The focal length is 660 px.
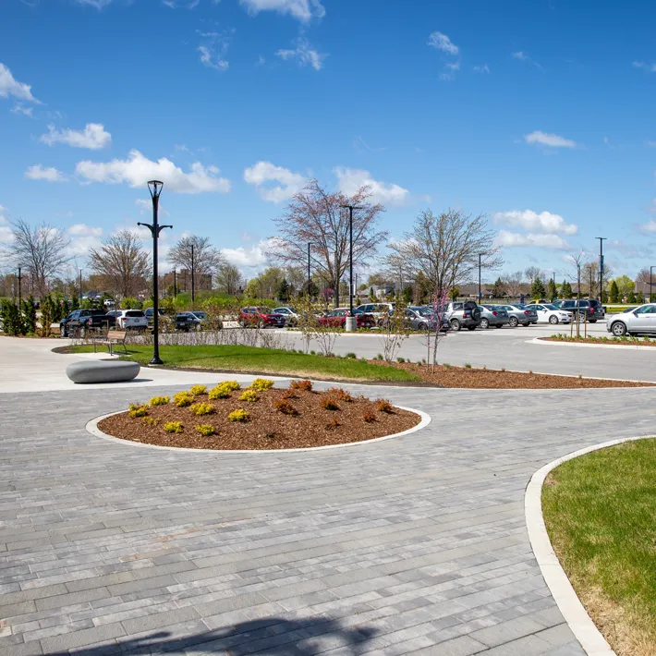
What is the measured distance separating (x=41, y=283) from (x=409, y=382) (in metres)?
51.3

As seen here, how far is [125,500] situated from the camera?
6.00 meters

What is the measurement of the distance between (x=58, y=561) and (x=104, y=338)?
21.0 metres

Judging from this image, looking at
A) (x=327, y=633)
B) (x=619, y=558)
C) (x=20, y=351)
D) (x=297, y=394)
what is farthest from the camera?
(x=20, y=351)

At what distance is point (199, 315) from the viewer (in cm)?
4109

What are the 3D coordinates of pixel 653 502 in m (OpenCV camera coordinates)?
(2.84, 1.52, 5.72)

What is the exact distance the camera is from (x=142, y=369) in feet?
58.9

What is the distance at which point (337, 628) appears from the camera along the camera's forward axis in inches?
144

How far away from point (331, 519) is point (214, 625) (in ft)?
6.29

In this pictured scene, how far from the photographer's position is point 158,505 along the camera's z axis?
585cm

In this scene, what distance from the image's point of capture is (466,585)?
4.24 meters

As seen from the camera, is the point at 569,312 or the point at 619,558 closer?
the point at 619,558

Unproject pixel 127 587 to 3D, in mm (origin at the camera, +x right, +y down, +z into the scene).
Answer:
(-1277, 1654, 4188)

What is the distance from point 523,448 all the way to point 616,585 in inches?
154

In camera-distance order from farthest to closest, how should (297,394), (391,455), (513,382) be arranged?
(513,382), (297,394), (391,455)

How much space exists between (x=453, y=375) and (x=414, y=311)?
22466mm

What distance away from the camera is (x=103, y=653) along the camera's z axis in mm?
3398

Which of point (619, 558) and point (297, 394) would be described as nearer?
point (619, 558)

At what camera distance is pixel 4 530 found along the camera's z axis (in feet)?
17.1

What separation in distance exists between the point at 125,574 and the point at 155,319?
48.2 ft

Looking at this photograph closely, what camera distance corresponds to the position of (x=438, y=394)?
12445 mm

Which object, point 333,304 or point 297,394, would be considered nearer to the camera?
point 297,394

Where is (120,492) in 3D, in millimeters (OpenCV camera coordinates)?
(-1966, 1563, 6219)
